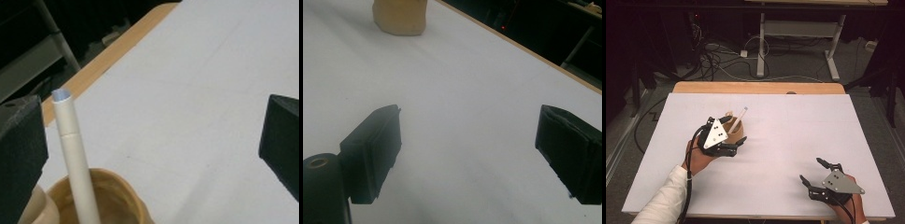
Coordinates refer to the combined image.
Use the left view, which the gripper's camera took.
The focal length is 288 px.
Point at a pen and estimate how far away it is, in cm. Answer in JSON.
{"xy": [78, 186], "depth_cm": 16.8}
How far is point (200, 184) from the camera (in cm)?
23.9
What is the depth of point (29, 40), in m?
1.667
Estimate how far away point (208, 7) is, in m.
0.491
